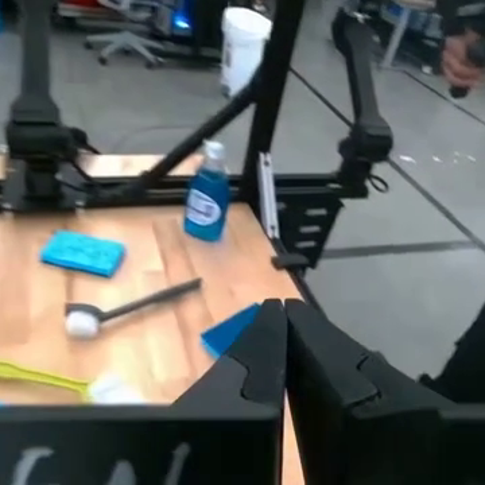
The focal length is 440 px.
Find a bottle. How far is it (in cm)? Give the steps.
Location: (208, 200)
Endpoints: (189, 186), (230, 194)
Size in pixels = sqrt((230 - 189)^2 + (194 - 186)^2) = 42 px
Actual size ≈ 6.6 cm
Distance from the camera = focal length * actual size / size in pixels = 440 * 6.6 / 42 = 69.1 cm
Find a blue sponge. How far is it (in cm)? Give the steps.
Location: (85, 253)
Endpoints: (46, 245), (120, 261)
Size in pixels = sqrt((120 - 46)^2 + (261 - 245)^2) = 76 px
Actual size ≈ 11.2 cm
Distance from the camera = focal length * actual size / size in pixels = 440 * 11.2 / 76 = 64.8 cm
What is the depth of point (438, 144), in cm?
367.7
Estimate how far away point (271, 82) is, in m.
0.708
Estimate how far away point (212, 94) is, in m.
3.609
